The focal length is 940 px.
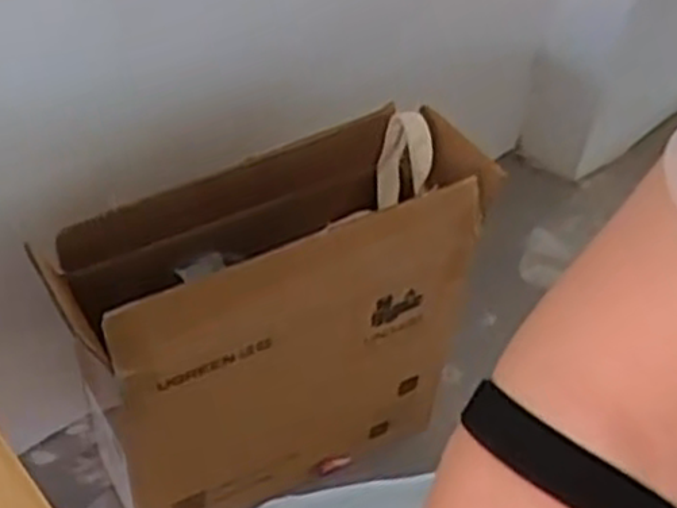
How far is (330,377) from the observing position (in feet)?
3.09

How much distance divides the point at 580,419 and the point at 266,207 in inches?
24.04

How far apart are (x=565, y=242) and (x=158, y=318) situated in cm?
73.9

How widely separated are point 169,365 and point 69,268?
13.4 centimetres

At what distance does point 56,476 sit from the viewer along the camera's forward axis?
3.348ft

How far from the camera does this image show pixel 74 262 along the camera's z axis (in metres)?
0.83

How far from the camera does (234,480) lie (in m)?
0.97

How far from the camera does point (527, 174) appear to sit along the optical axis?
1.46 m

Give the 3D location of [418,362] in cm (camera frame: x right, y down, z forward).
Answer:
(8.2, 11.6, 101.9)

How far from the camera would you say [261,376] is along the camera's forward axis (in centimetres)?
87.1

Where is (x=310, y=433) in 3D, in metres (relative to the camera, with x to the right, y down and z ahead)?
(-0.032, 0.190, 0.997)

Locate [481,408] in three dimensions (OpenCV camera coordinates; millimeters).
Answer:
(55, 61, 382)

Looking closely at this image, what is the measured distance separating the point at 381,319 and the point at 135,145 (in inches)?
12.62

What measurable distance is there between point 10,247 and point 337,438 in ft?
1.34

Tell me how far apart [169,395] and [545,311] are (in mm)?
518

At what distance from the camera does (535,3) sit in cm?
123.4

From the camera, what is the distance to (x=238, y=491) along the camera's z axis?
98.9cm

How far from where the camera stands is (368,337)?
931mm
